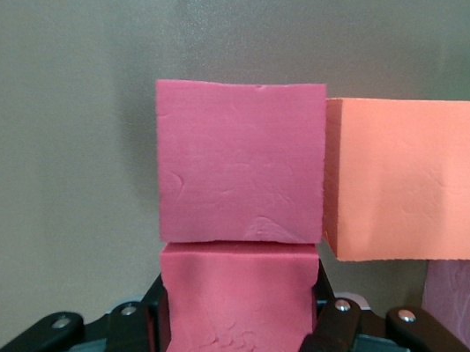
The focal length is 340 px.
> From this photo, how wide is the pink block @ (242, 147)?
Approx. 0.058 metres
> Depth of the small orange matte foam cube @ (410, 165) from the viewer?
Approx. 0.119 metres
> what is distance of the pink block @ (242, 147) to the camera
Approx. 0.118 metres
